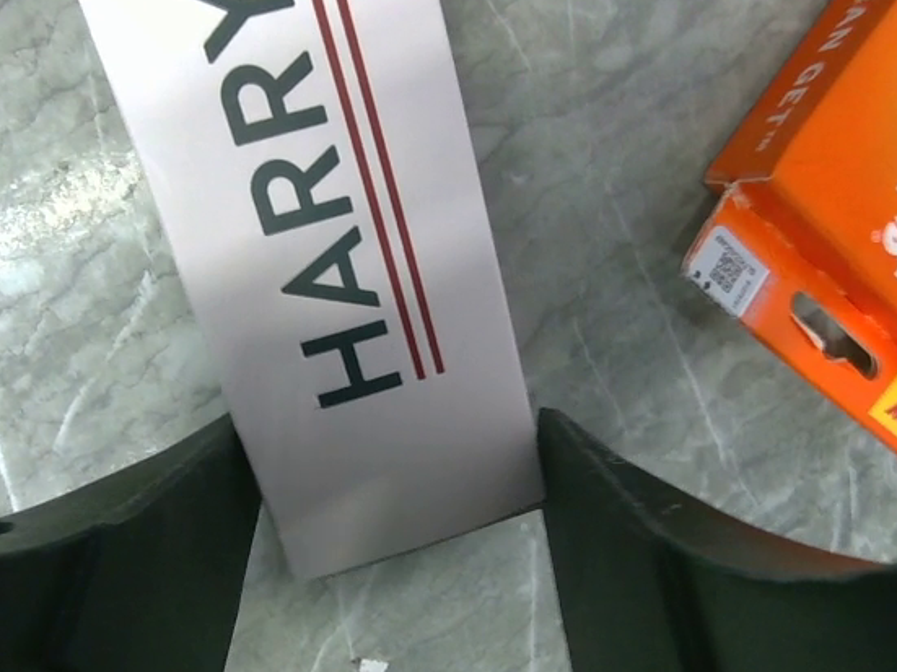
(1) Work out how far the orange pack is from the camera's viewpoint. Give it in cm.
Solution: 14.7
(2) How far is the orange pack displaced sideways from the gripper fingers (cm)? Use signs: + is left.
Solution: -9.7
